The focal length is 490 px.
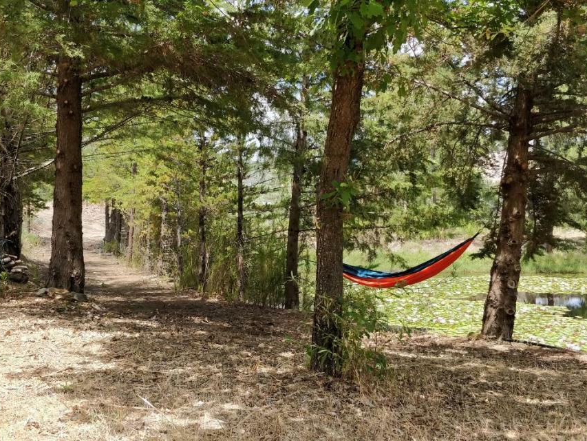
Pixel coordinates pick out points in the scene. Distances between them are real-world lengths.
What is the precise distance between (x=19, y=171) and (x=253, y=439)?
6.34 m

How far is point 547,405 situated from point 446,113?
3.53 metres

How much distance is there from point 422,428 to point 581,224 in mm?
4731

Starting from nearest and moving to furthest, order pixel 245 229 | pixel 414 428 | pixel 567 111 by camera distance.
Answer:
pixel 414 428 < pixel 567 111 < pixel 245 229

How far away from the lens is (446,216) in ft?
22.0

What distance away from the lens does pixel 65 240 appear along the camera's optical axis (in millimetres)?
5201

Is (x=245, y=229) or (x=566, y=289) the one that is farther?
(x=566, y=289)

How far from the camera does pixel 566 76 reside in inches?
174

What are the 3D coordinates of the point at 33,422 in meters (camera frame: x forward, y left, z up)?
(1.99, 1.07, -0.82)

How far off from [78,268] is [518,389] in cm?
441

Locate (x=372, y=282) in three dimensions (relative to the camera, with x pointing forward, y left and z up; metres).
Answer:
(6.15, -0.99, -0.78)

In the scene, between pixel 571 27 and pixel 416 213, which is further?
pixel 416 213

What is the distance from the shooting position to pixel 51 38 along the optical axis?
12.5ft

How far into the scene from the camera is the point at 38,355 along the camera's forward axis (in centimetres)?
296

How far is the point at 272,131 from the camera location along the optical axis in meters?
6.32

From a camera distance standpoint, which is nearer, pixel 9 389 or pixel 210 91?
pixel 9 389

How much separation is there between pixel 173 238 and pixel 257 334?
644 cm

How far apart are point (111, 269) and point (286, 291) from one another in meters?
6.84

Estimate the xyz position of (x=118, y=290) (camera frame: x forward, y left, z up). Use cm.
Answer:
(744, 268, -106)

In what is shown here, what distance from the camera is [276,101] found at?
15.5 ft

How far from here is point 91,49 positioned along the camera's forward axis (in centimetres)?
386

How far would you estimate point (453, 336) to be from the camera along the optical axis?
5.39 meters

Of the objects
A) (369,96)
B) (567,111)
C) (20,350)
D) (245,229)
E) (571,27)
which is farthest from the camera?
(245,229)
